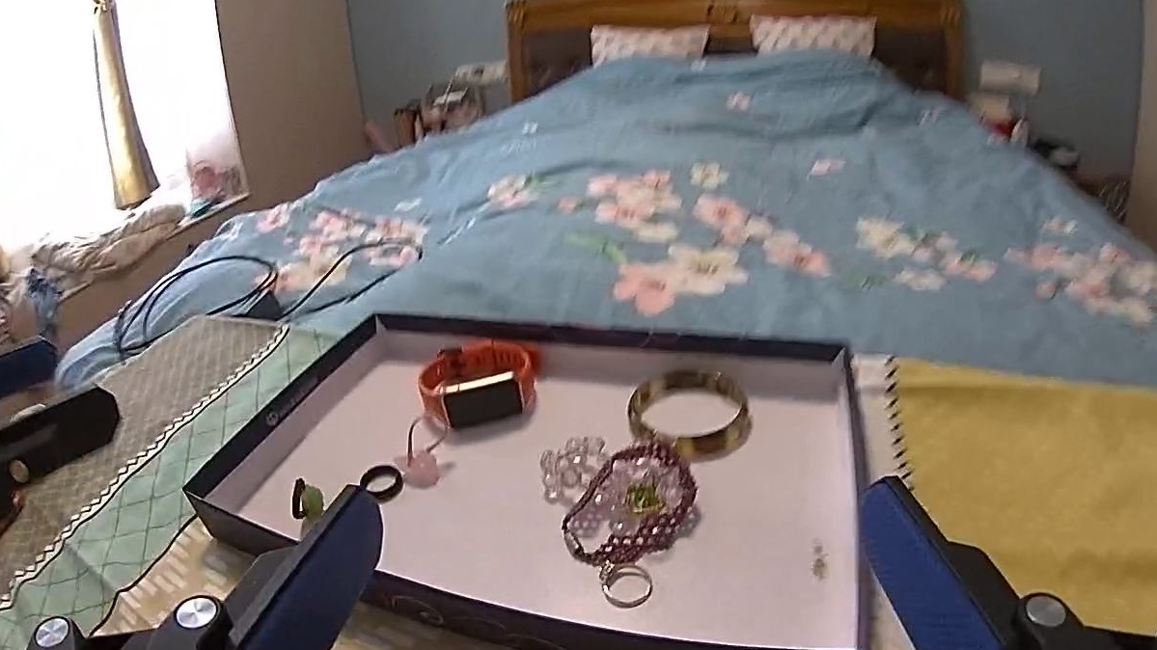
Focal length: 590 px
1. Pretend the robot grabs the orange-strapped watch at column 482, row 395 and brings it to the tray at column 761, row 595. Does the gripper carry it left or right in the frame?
right
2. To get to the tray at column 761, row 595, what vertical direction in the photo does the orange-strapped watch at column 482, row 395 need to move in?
down
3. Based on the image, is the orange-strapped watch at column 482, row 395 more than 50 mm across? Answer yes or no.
yes
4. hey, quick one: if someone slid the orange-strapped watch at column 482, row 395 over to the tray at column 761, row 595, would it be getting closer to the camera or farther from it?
closer
